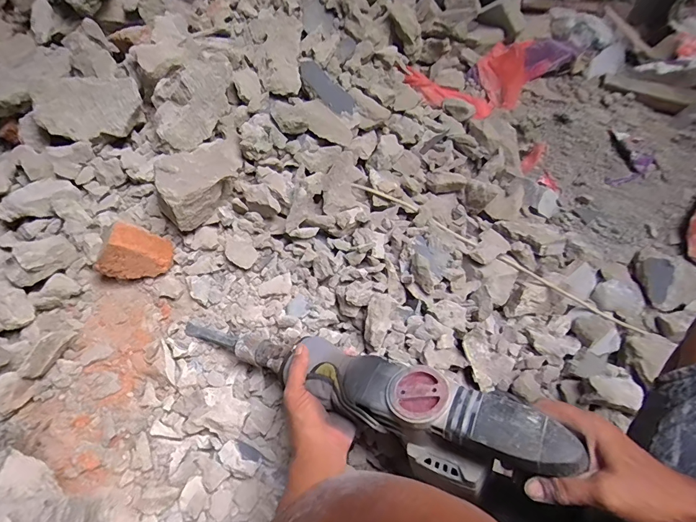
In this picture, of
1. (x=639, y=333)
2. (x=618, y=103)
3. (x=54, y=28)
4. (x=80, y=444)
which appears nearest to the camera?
(x=80, y=444)

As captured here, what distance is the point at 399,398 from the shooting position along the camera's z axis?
427 mm

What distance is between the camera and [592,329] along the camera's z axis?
0.777m

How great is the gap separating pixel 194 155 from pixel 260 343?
1.151 feet

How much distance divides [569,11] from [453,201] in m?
1.019

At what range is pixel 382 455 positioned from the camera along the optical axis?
564 mm

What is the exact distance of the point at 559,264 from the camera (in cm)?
88.1

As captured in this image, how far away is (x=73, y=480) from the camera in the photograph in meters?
0.532

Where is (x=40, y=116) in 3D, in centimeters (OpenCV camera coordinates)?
(-57.6, -27.1, 71.6)

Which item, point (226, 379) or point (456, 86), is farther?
point (456, 86)

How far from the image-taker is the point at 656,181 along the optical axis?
3.255ft

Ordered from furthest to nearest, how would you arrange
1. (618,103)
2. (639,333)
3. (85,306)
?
(618,103), (639,333), (85,306)

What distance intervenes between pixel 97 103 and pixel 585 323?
1.047 metres

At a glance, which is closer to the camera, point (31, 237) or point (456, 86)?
point (31, 237)

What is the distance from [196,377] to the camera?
0.597 meters

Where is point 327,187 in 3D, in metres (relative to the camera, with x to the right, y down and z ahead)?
(-0.040, -0.142, 0.742)

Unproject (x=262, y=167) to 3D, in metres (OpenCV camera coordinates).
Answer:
(-0.163, -0.180, 0.734)

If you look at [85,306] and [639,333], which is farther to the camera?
[639,333]

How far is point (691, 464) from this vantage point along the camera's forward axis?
37.1 centimetres

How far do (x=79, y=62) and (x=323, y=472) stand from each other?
896mm

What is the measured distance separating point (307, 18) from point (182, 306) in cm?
76.1

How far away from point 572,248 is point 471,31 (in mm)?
802

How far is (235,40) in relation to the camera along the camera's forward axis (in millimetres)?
900
